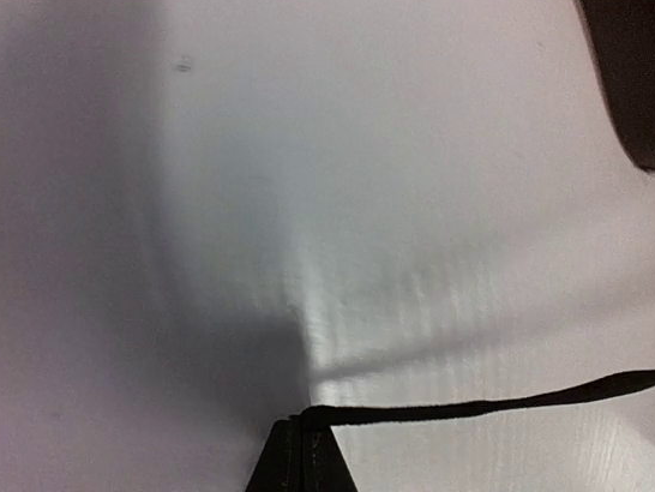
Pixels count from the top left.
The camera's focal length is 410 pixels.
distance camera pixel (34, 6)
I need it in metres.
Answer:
Looking through the camera, pixel (34, 6) is about 0.067 metres away.
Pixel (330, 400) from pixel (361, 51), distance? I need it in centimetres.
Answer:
The Euclidean distance from pixel (330, 400) to pixel (361, 51) measures 8.8 centimetres.
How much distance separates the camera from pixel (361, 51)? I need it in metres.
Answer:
The distance from the camera to pixel (361, 51) is 0.093 metres.
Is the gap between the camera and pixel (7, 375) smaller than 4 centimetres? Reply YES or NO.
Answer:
NO.
